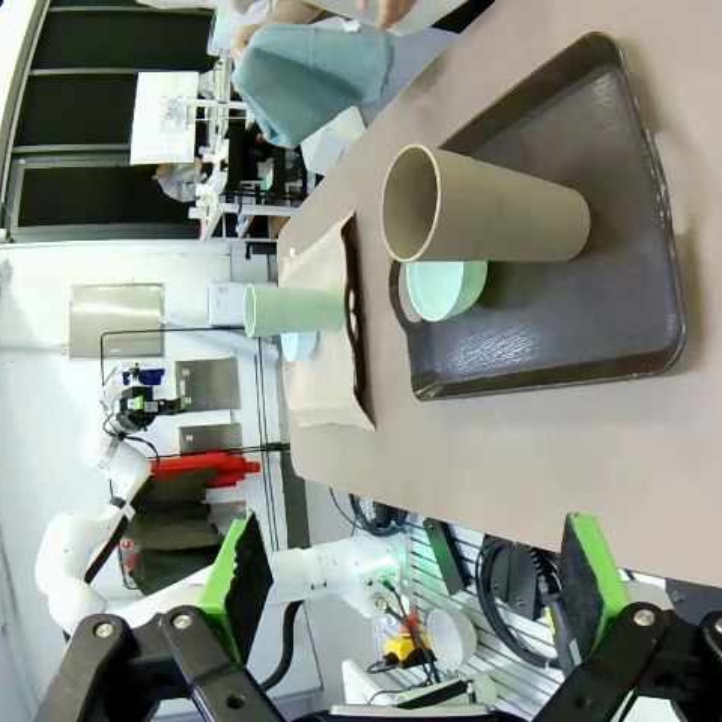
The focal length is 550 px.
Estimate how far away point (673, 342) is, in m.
0.369
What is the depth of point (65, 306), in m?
3.583
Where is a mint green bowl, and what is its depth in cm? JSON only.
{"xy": [444, 286], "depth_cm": 54.8}
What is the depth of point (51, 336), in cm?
351.4
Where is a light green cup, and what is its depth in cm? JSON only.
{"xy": [276, 309], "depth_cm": 85.2}
